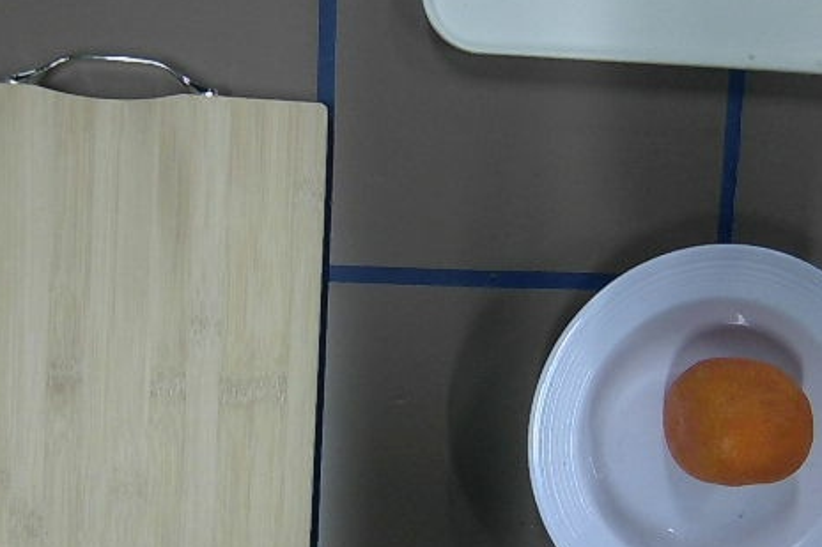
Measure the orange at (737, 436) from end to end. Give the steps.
Actual size ≈ 6.9 cm
Opposite edges: (737, 358), (737, 484)
Size in pixels = 484 − 358 = 126 px
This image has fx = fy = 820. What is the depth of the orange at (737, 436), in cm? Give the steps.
Depth = focal length × actual size ÷ size in pixels = 820 × 6.9 ÷ 126 = 44.9 cm
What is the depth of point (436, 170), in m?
0.48
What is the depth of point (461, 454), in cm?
49.1
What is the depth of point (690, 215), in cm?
48.9
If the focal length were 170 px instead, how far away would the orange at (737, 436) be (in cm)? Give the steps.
Depth = focal length × actual size ÷ size in pixels = 170 × 6.9 ÷ 126 = 9.3 cm
